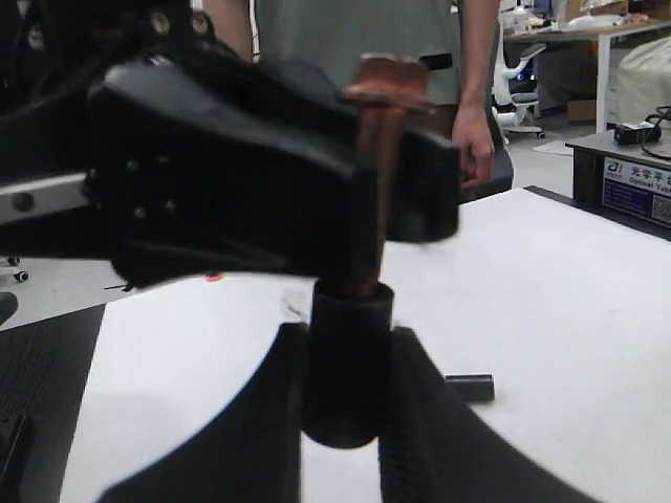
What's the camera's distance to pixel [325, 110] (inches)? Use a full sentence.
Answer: Along the camera's viewing axis, pixel [325, 110] is 5.0 inches out.
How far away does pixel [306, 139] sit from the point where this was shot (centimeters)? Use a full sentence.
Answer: In this image, the depth of pixel [306, 139] is roughly 9.1 centimeters.
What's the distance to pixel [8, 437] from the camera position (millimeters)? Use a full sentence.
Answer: Pixel [8, 437] lies at roughly 411 millimeters from the camera.
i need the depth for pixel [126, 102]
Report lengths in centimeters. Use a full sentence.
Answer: From where the picture was taken, pixel [126, 102] is about 10.6 centimeters away.
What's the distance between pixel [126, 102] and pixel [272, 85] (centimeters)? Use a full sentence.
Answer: The distance separating pixel [126, 102] and pixel [272, 85] is roughly 4.2 centimeters.
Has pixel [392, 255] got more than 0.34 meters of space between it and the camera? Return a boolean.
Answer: True
